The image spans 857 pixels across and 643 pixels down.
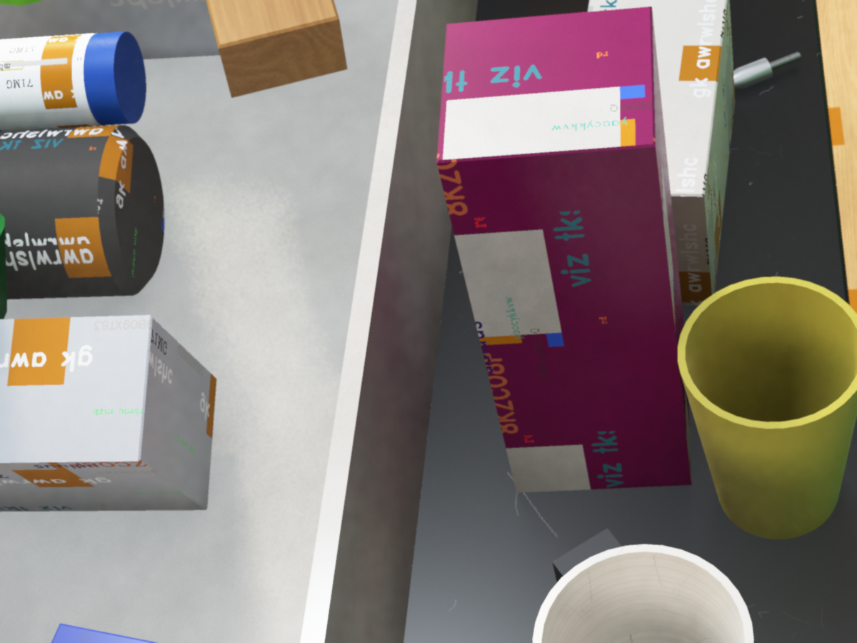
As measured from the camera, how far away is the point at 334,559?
0.670 metres

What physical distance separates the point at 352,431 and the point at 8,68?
29.1 centimetres

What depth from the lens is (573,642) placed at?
0.694 metres

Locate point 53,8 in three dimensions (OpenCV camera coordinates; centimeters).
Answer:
(-20.1, -16.7, 99.4)

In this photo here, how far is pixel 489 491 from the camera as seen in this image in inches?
32.29

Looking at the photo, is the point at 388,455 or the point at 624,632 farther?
the point at 388,455

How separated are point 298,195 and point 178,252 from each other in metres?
0.067

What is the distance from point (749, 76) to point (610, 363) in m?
0.258

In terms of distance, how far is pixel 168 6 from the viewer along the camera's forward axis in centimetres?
98.6

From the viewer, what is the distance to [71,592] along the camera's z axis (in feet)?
2.694

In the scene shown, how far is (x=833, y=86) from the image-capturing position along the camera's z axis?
219.0 cm

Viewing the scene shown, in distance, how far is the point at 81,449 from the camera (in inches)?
29.81

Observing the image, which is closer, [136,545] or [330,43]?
[136,545]

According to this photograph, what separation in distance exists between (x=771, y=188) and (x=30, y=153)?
35.5cm

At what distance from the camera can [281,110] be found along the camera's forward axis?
986 mm

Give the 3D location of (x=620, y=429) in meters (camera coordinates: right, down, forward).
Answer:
(0.080, 0.045, 0.773)

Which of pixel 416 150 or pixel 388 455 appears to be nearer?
pixel 388 455
